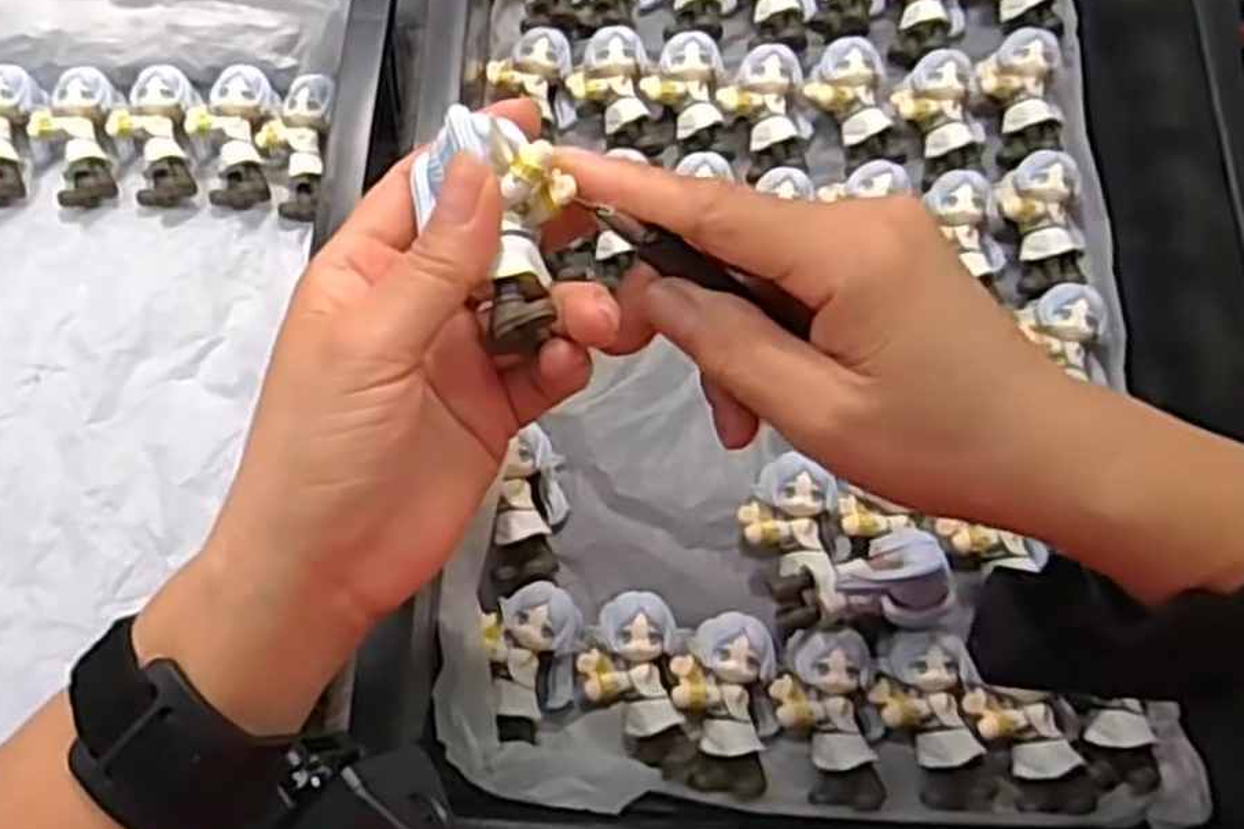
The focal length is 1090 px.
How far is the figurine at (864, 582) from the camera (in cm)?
38.3
